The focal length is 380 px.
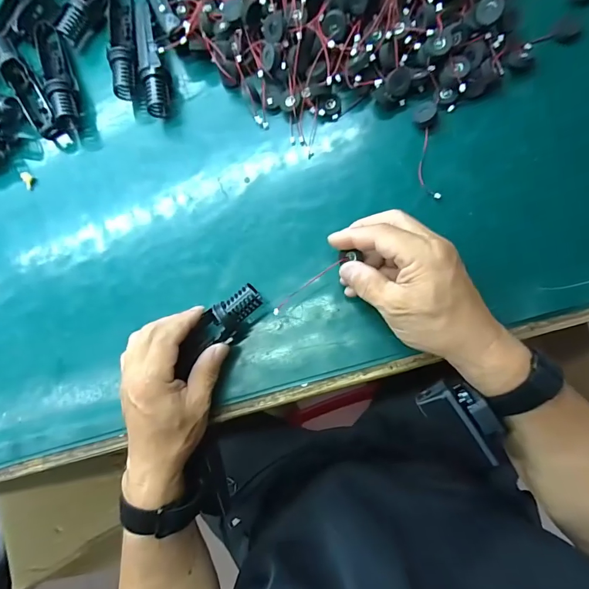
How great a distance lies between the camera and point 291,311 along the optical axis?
36.3 cm

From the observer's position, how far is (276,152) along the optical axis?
39.1 centimetres

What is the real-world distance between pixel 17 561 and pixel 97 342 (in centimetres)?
39.6

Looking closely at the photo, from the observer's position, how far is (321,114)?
0.385 m

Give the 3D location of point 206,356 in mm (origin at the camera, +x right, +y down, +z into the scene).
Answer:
(-79, 56, 331)

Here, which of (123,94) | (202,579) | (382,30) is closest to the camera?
(202,579)

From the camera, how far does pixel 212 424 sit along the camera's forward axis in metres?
0.365

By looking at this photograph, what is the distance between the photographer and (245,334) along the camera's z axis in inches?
14.63

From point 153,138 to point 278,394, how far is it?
0.305 meters

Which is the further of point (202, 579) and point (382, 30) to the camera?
point (382, 30)

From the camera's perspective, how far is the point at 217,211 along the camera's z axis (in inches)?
15.23

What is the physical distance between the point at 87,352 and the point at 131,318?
0.056m

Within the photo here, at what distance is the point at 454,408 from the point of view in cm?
28.9

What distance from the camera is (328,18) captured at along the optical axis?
1.185 ft

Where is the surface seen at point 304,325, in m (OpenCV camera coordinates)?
(0.008, 0.031, 0.360)

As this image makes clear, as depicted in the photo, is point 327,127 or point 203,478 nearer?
point 203,478

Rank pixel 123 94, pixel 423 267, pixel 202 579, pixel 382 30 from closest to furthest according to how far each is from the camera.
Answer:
pixel 423 267 → pixel 202 579 → pixel 382 30 → pixel 123 94

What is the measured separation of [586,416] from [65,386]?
17.76 inches

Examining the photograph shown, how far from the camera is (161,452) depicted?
297 millimetres

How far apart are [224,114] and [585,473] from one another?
44.4cm

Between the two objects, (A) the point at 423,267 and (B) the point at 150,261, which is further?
(B) the point at 150,261

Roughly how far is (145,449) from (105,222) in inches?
9.39

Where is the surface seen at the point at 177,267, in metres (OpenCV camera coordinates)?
(-0.119, -0.025, 0.382)
